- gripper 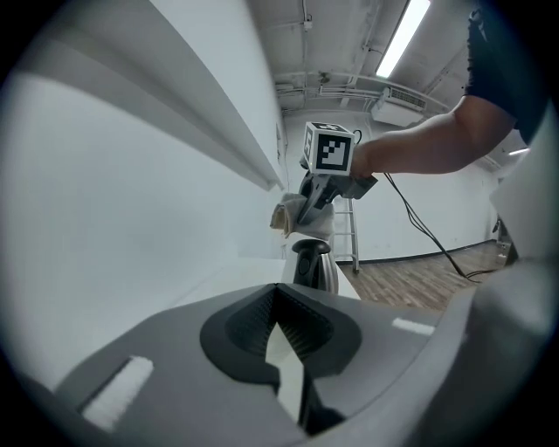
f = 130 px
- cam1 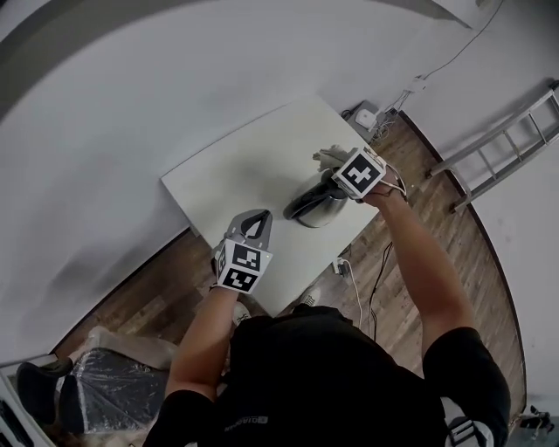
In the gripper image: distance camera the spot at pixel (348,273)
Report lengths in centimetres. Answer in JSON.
{"value_cm": 195.9}
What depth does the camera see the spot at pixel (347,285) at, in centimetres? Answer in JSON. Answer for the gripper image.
{"value_cm": 44.1}
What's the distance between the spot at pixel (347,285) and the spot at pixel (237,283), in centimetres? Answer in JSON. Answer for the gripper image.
{"value_cm": 43.3}
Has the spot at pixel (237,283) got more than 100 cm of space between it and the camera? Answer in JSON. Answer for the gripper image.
{"value": false}
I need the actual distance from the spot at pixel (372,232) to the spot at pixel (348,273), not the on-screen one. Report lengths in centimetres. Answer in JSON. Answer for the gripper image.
{"value_cm": 88.0}
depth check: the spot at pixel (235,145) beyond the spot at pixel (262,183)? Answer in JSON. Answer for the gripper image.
{"value": false}
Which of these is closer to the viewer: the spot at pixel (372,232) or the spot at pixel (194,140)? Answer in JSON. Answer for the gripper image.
{"value": "spot at pixel (194,140)"}
